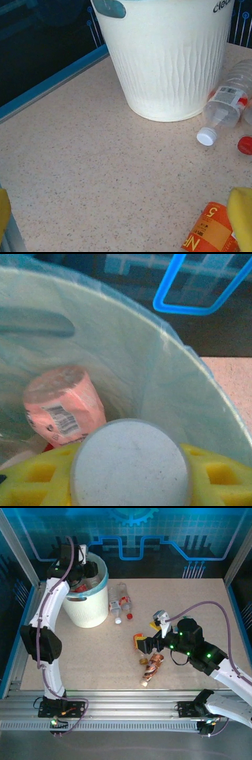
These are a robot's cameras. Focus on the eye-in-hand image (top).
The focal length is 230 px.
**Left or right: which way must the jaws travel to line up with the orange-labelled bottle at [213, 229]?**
right

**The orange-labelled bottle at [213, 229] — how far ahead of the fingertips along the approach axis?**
12.2 centimetres

